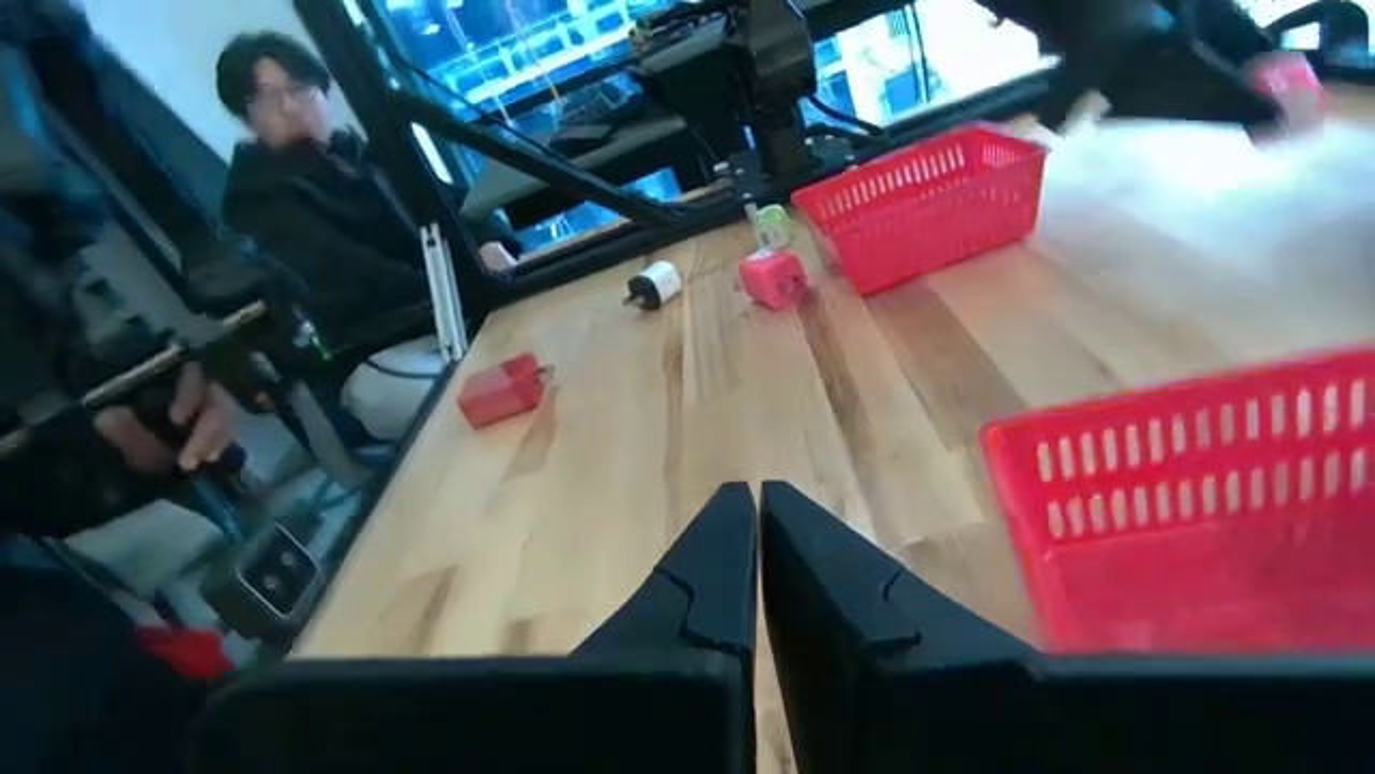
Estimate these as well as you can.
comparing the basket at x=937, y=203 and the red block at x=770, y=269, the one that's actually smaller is the red block.
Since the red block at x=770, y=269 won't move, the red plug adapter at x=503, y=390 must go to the right in the image to meet it.
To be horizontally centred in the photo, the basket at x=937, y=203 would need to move left.
